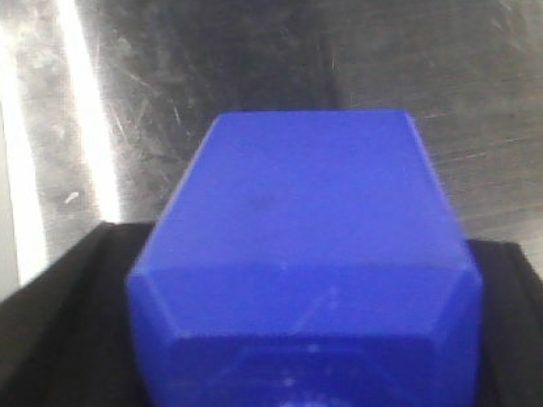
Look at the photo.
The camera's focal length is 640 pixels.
[request] How far back from the lens is pixel (418, 393)? Answer in a sentence.
[reply] The depth is 0.078 m.
[request] From the camera, how far is pixel (482, 123)? Tell me briefly.
[reply] Somewhere near 0.282 m.
[request] Can you tell me whether pixel (250, 228) or pixel (508, 148) is closer to the camera? Tell me briefly.
[reply] Going with pixel (250, 228).
[request] How far does pixel (508, 148) sit from pixel (482, 123)? Tell me briefly.
[reply] Around 0.015 m.
[request] Estimate the true distance between pixel (352, 29) and pixel (415, 272). Tell me briefly.
[reply] approx 0.227 m
[request] How do pixel (352, 29) and pixel (415, 272) compare, which is closer to the camera? Tell me briefly.
[reply] Should be pixel (415, 272).
[request] How far is pixel (0, 398) from me, looking through this camera? Answer in a sentence.
[reply] It's 0.072 m away.
